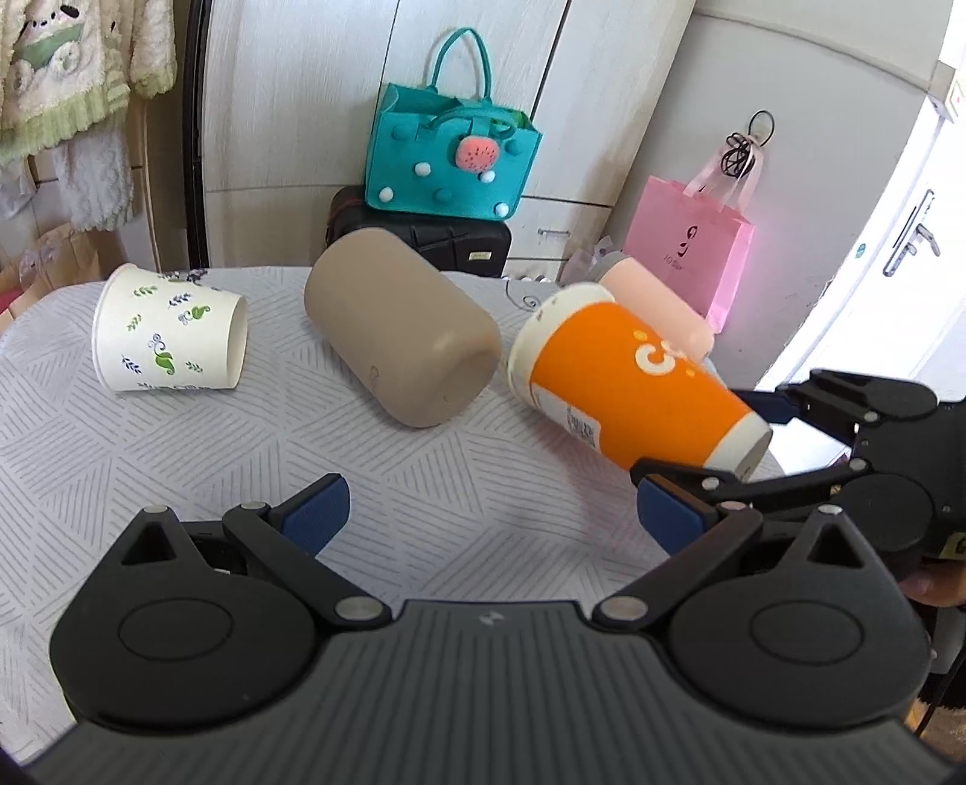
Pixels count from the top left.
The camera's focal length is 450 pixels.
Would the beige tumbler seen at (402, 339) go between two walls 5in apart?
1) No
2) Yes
2
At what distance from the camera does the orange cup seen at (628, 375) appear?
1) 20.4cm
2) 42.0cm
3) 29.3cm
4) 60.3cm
1
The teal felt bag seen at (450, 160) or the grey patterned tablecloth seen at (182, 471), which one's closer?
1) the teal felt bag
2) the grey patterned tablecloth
2
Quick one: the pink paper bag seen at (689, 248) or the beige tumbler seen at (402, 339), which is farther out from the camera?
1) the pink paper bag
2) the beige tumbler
1
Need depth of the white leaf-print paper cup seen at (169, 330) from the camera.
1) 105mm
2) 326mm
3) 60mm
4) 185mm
4
